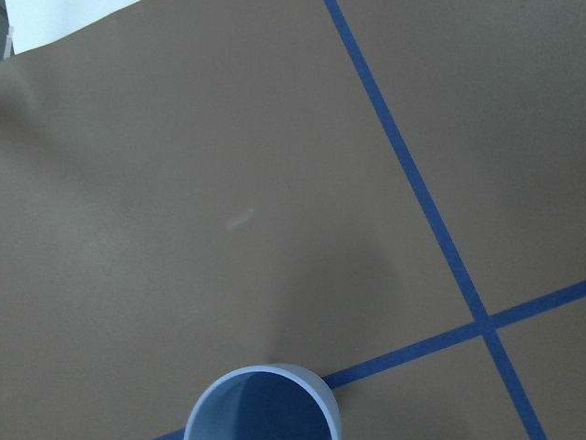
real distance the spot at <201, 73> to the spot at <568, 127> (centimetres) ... 30.5
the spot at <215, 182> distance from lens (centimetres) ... 36.7
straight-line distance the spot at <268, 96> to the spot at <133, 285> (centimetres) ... 19.8
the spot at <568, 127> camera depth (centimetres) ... 32.3
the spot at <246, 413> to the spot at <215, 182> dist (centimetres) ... 18.2
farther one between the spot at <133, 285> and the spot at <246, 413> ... spot at <133, 285>
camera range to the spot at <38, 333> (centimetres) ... 36.6
